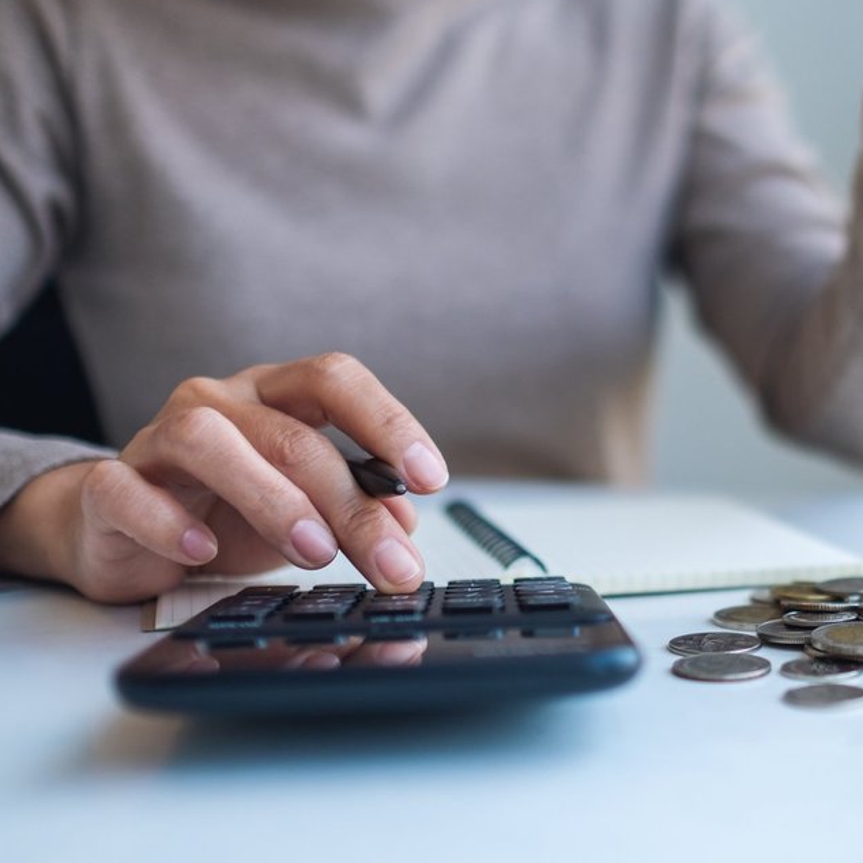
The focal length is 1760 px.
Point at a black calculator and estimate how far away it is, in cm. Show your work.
Position in the image: (380, 651)
Opposite edges: (116, 675), (625, 636)
Size in pixels = √((625 - 116)² + (675 - 636)²) = 510 px
True size ≈ 12.8 cm
Distance from the camera = focal length · true size / size in pixels = 1760 · 12.8 / 510 = 44.2 cm
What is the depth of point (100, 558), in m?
0.567
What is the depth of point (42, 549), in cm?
60.0
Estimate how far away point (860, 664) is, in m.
0.503
